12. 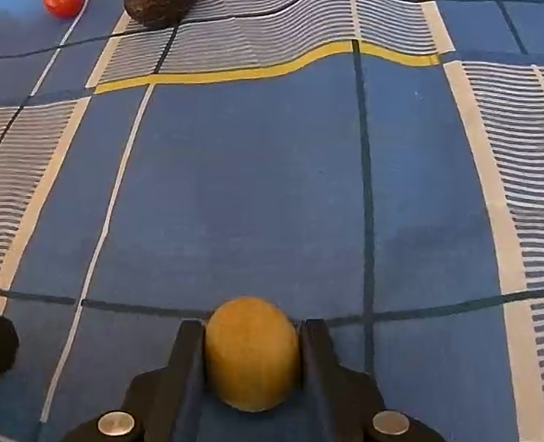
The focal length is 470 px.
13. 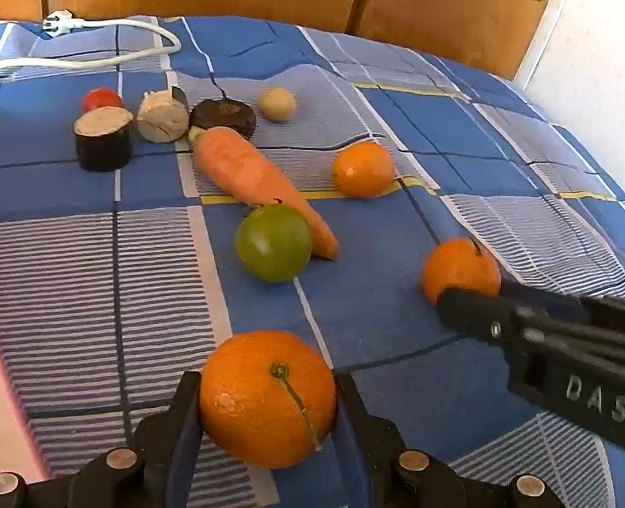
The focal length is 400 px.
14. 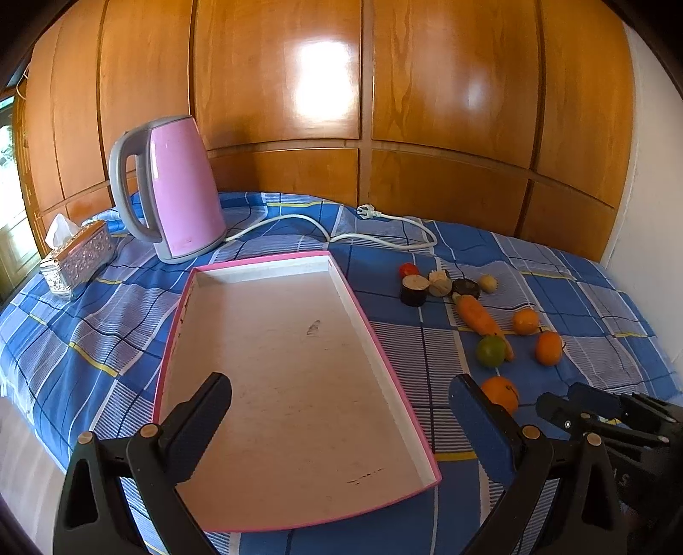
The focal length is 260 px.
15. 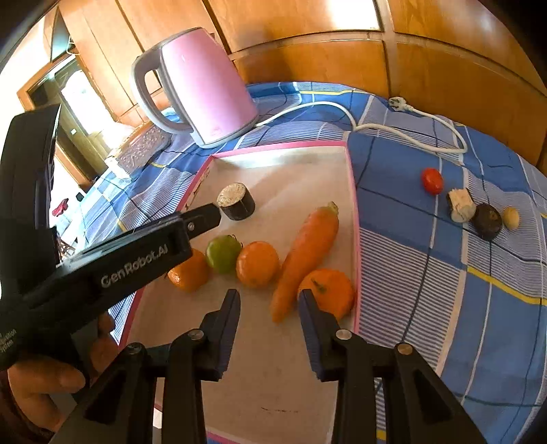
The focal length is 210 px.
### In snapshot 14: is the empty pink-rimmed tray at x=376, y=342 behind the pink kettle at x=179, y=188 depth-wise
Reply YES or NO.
NO

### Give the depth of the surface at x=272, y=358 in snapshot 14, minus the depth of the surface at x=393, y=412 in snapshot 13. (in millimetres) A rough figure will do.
89 millimetres

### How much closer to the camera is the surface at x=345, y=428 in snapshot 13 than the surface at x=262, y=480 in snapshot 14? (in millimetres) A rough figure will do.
52 millimetres

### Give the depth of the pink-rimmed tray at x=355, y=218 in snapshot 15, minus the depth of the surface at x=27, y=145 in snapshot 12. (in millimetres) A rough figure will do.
-45 millimetres

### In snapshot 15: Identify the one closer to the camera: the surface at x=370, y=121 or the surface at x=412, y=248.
The surface at x=412, y=248

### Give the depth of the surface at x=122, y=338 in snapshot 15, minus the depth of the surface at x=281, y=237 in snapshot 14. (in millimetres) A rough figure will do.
-257 millimetres

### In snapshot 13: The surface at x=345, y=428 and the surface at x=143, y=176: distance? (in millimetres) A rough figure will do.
175 millimetres

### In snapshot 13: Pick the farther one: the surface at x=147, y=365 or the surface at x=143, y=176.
The surface at x=143, y=176

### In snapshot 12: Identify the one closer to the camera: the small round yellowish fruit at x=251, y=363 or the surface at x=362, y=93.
The small round yellowish fruit at x=251, y=363

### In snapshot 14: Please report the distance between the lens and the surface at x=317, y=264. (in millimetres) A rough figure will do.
341 millimetres

